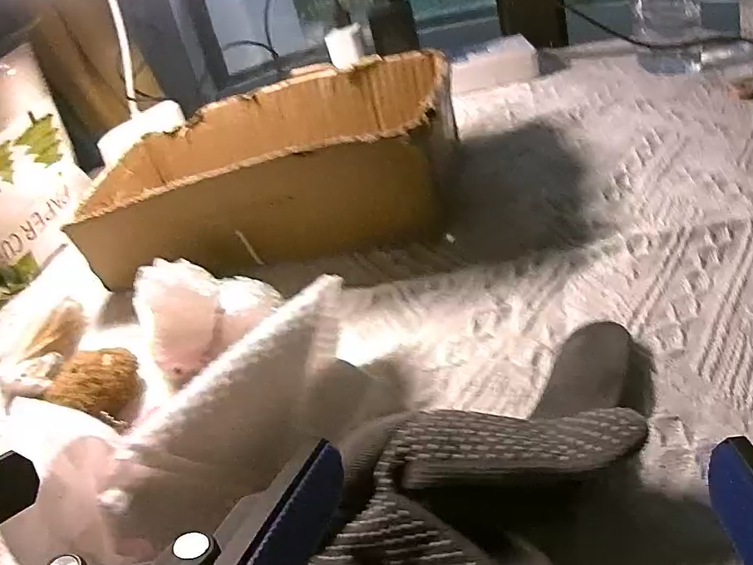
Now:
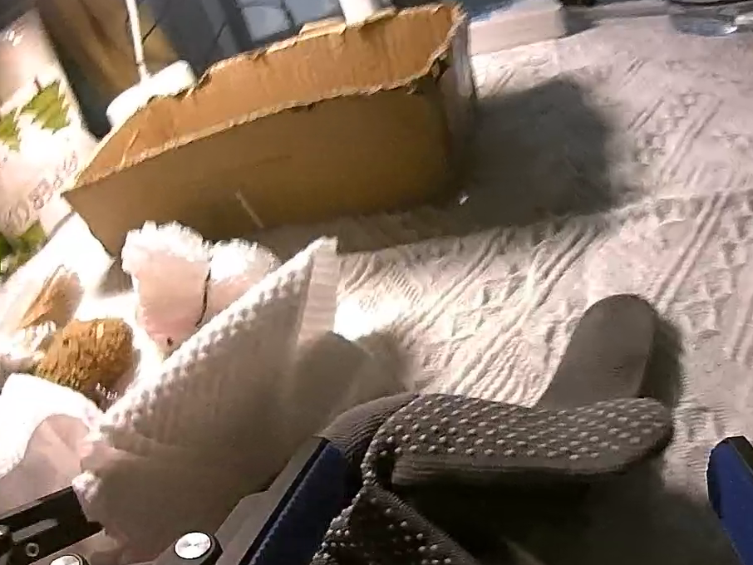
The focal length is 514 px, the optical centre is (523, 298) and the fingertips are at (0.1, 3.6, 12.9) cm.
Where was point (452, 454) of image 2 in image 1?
[459, 460]
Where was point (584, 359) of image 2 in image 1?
[567, 380]
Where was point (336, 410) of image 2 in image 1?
[347, 429]
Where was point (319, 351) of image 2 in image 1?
[328, 377]
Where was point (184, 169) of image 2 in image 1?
[185, 207]
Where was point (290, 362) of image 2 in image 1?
[303, 388]
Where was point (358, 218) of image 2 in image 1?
[353, 255]
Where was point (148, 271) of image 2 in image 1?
[166, 305]
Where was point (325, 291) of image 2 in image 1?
[332, 323]
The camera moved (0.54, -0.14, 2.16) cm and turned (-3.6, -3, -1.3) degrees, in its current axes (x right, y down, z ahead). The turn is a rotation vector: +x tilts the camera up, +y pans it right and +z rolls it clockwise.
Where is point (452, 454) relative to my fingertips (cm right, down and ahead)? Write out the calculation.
Match in image 1: (459, 460)
Lens distortion: small
Corrected for the turn = (459, 460) rotated by (3.6, 3, 1.3) degrees = (484, 423)
Shift in x = 484 - 452 = 32 px
Pixels from centre = 484 - 523 = -39 px
Depth = (focal length · move right - pixels from centre · move ahead) / shift = (514 · 0.54 - (-39) · 2.16) / 32 = (277.56 - (-84.24)) / 32 = 361.8 / 32 = 11.3 cm
Right of the camera ≈ -1.6 cm
Down from the camera ≈ 3.6 cm
From the fingertips = (right, down, depth) - fingertips = (-1.6, 3.6, 11.3) - (0.1, 3.6, 12.9) = (-1.7, 0.0, -1.6) cm
Would closing now pinch that exact spot? yes
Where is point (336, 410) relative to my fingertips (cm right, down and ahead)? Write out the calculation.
Match in image 1: (347, 429)
Lens distortion: small
Corrected for the turn = (347, 429) rotated by (3.6, 3, 1.3) degrees = (376, 390)
Shift in x = 376 - 336 = 40 px
Pixels from centre = 376 - 523 = -147 px
Depth = (focal length · move right - pixels from centre · move ahead) / shift = (514 · 0.54 - (-147) · 2.16) / 40 = (277.56 - (-317.52)) / 40 = 595.08 / 40 = 14.9 cm
Right of the camera ≈ -5.8 cm
Down from the camera ≈ 3.5 cm
From the fingertips = (right, down, depth) - fingertips = (-5.8, 3.5, 14.9) - (0.1, 3.6, 12.9) = (-5.9, -0.1, 2.0) cm
Would closing now pinch that exact spot? no
